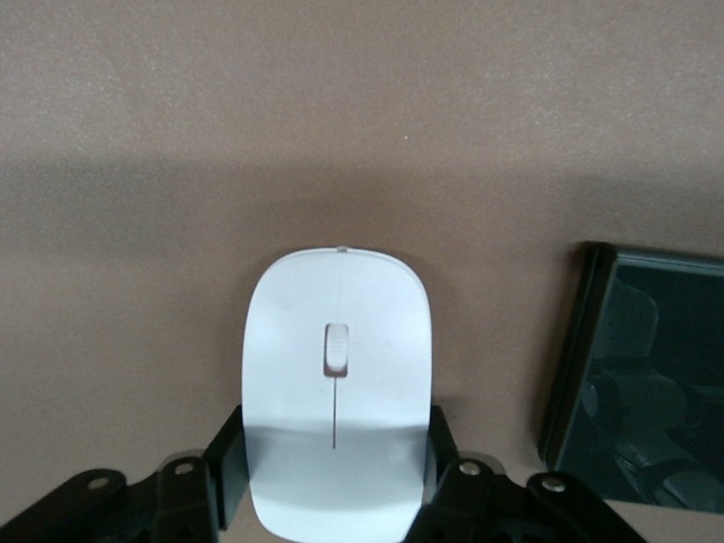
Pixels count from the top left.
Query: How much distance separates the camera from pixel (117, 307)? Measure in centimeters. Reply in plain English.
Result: In this image, the depth of pixel (117, 307) is roughly 14.6cm.
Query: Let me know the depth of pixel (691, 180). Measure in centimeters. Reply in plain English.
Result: From the lens, pixel (691, 180) is about 12.7cm away.
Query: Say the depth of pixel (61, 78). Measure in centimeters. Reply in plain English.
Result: The range from the camera to pixel (61, 78) is 12.6cm.
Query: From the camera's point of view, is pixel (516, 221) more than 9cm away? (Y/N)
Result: Y
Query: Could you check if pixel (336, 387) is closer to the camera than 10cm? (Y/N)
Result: N
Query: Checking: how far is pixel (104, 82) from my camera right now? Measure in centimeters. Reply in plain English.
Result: Seen from the camera, pixel (104, 82) lies at a depth of 12.6cm.
